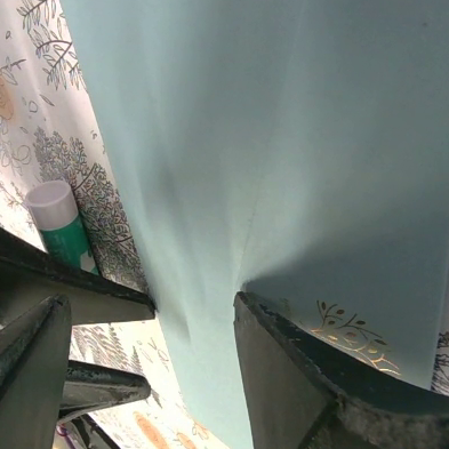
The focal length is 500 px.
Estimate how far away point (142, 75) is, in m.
0.131
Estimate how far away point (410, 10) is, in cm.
7.3
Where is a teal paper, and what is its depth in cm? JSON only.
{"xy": [280, 73], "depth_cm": 9.7}
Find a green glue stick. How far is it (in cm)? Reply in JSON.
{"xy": [51, 202], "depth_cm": 20.1}
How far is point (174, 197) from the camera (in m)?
0.152
